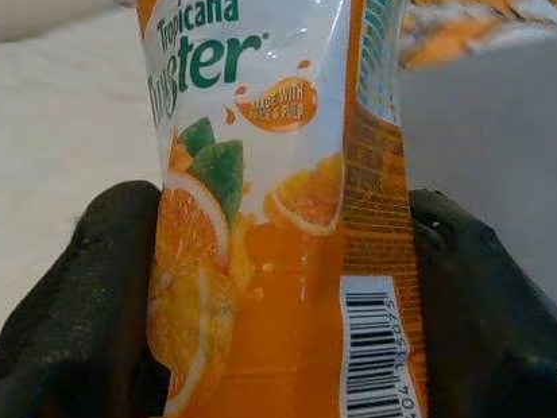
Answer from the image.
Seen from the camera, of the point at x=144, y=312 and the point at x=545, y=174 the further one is the point at x=545, y=174.
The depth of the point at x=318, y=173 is 3 in.
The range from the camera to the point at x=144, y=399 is 3 in.
